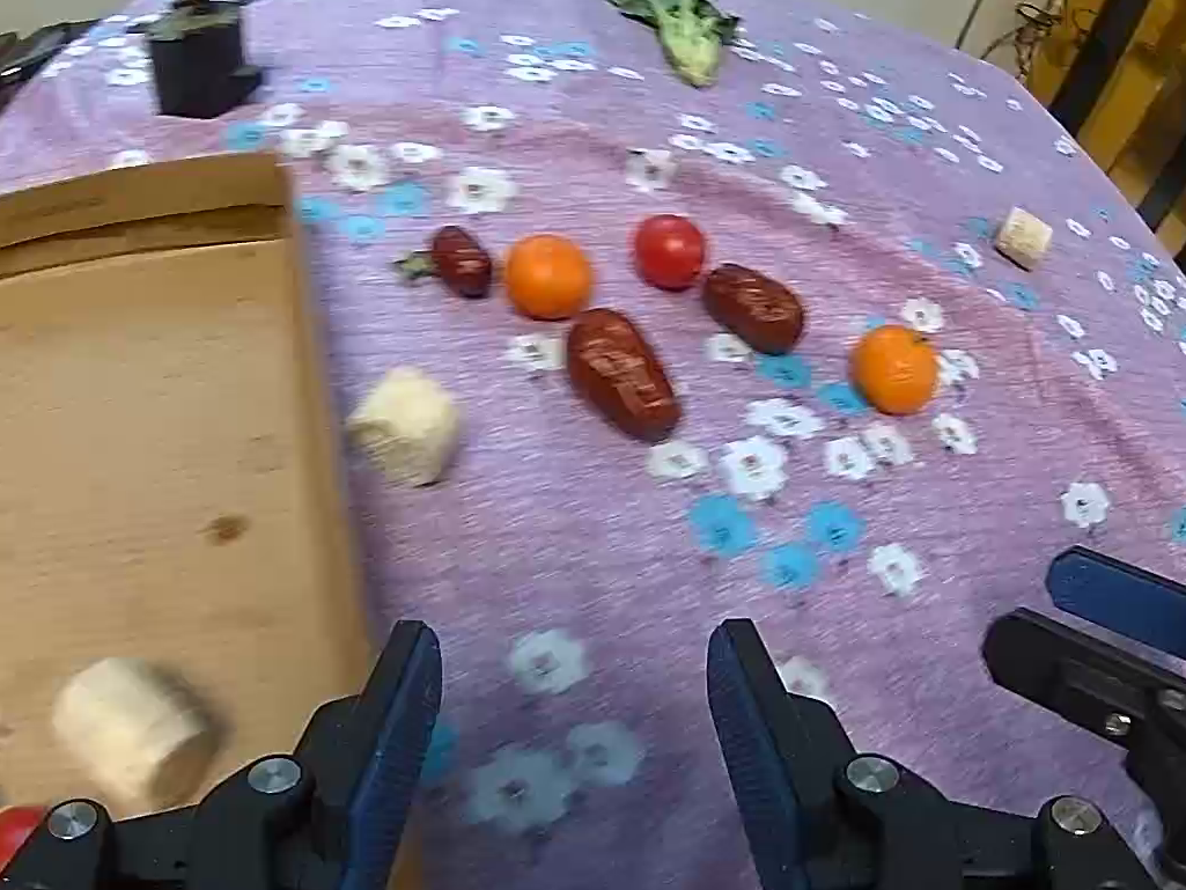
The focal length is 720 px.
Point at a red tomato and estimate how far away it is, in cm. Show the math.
Pixel: (668, 245)
Opposite edges: (633, 252), (705, 252)
Size in pixels = 705 − 633 = 72 px
Real size ≈ 2.9 cm
Distance = focal length × real size ÷ size in pixels = 720 × 2.9 ÷ 72 = 29.0 cm
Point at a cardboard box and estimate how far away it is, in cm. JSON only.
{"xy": [51, 443], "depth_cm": 18.8}
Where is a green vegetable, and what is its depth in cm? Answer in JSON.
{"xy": [694, 31], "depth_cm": 43.1}
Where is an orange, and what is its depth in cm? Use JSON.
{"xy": [893, 366], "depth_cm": 25.4}
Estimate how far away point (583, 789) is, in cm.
16.8
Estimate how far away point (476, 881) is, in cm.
15.0
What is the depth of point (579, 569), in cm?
20.6
